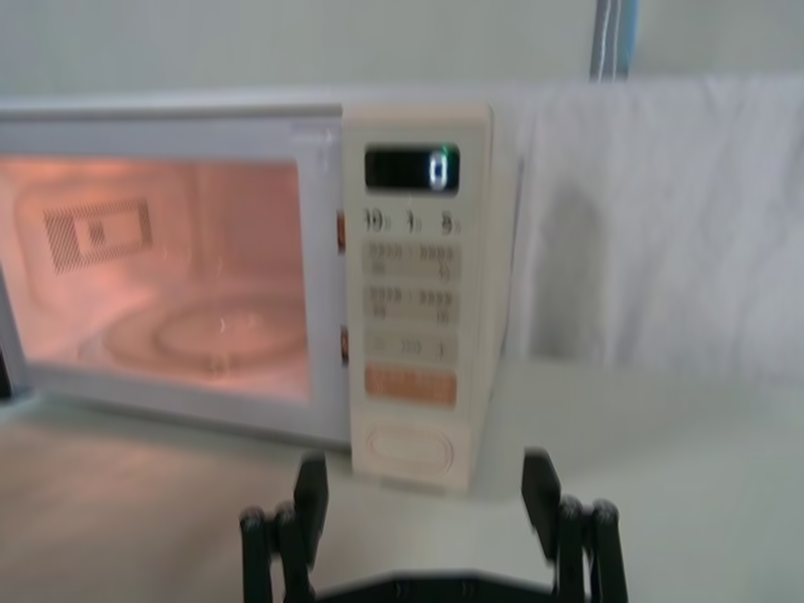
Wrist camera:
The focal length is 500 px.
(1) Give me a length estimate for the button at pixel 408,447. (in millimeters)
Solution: 56 mm
